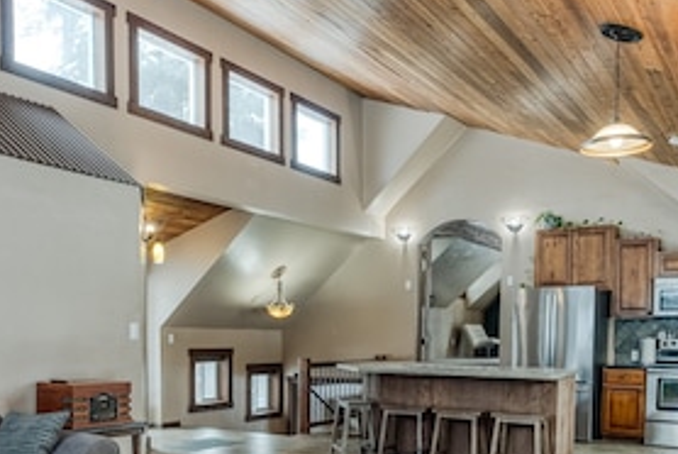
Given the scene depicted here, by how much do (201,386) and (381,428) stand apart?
3783mm

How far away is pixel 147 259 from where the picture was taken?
8.15 meters

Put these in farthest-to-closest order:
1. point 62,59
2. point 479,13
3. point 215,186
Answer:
1. point 215,186
2. point 62,59
3. point 479,13

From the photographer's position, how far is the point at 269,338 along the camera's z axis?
10532 mm

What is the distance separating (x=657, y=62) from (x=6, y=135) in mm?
3773

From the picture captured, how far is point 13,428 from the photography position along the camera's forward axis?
12.1ft

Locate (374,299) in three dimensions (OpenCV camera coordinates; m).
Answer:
(0.45, 0.99, 9.85)

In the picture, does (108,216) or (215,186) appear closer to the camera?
(108,216)

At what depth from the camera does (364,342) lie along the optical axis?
389 inches

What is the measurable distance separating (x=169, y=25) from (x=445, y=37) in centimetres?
243

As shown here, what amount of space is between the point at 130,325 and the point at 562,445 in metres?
3.51

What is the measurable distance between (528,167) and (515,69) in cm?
384

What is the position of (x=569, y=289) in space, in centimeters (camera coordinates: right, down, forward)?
(251, 72, 826)

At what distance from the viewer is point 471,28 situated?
4.65 meters

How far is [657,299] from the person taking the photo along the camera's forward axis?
319 inches

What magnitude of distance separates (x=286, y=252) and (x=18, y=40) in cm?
441

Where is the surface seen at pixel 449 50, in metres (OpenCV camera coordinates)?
(0.74, -1.18, 5.32)

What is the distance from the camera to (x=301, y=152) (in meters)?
8.09

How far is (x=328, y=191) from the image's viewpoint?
840cm

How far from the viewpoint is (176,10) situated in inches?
249

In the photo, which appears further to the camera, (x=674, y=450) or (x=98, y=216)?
(x=674, y=450)

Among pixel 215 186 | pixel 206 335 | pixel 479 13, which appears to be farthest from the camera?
pixel 206 335
